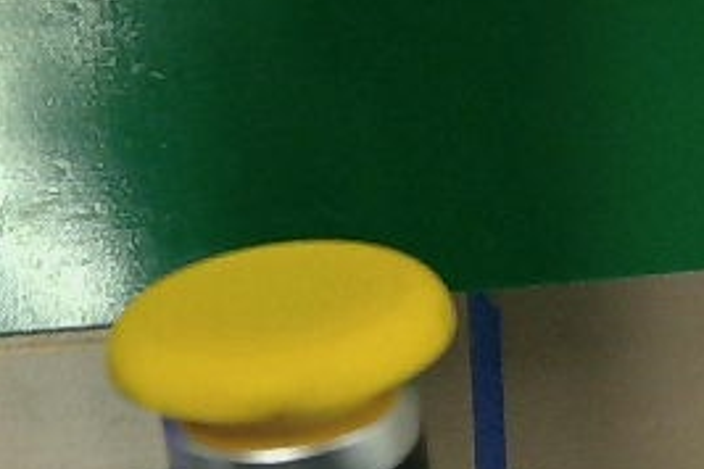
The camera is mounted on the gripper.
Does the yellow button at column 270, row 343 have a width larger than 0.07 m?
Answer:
no
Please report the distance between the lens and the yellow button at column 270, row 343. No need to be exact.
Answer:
6 in
